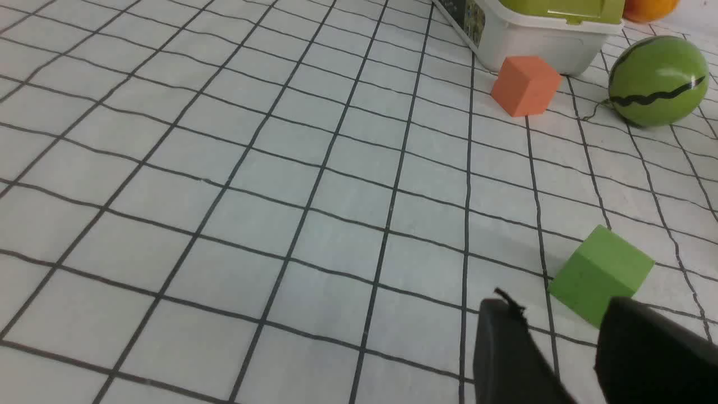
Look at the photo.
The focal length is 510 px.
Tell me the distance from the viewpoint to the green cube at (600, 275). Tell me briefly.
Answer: About 26.0 cm.
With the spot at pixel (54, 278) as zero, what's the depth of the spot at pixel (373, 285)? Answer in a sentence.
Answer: The spot at pixel (373, 285) sits 3.7 cm further back.
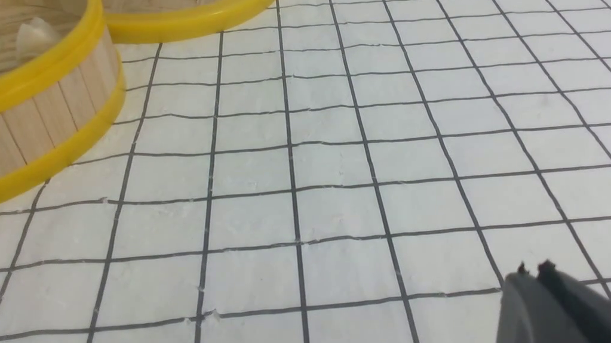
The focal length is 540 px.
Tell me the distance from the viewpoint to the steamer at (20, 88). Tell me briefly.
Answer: About 29.4 cm.
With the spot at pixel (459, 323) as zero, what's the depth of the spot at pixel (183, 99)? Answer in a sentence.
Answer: The spot at pixel (183, 99) sits 14.2 cm further back.
